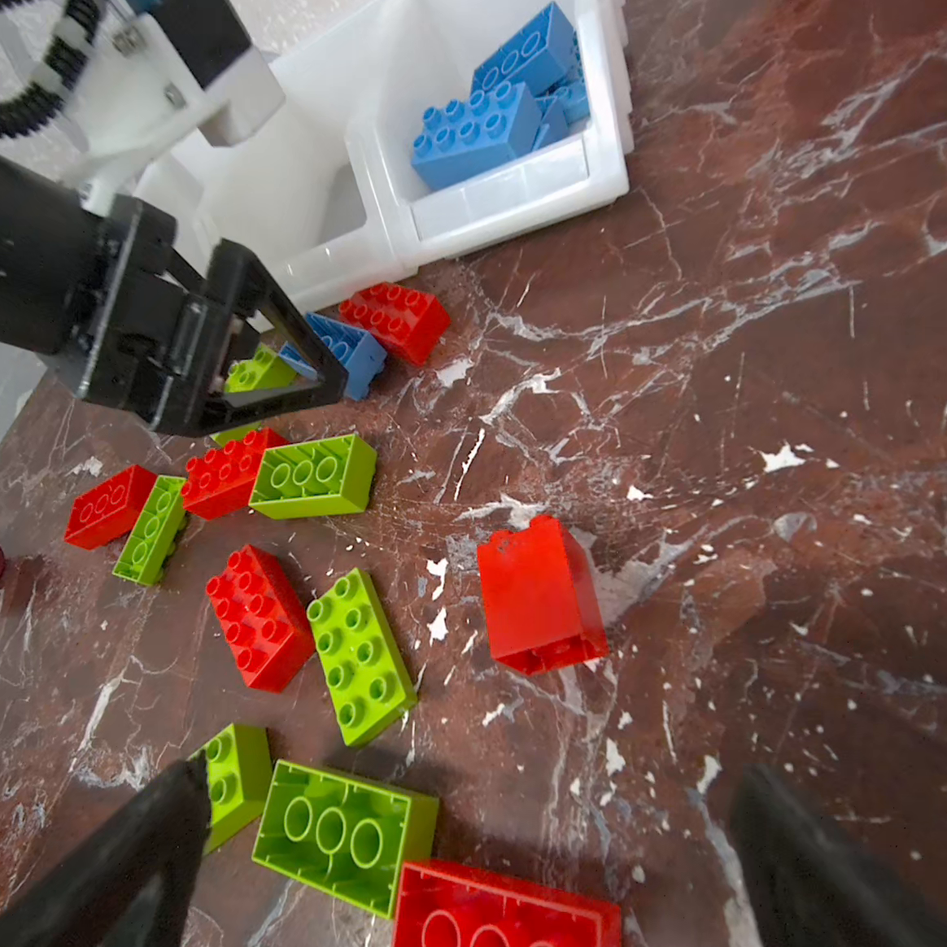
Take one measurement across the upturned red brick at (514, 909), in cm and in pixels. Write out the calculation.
True size ≈ 6.6 cm
Opposite edges: (396, 909), (620, 909)
Apparent size = 620 - 396 = 224 px
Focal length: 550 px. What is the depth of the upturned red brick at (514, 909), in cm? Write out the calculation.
Depth = focal length * true size / apparent size = 550 * 6.6 / 224 = 16.2 cm
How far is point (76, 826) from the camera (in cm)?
28.4
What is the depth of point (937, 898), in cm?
13.2
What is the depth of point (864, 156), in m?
0.224
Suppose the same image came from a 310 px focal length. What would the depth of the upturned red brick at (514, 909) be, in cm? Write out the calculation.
Depth = focal length * true size / apparent size = 310 * 6.6 / 224 = 9.1 cm
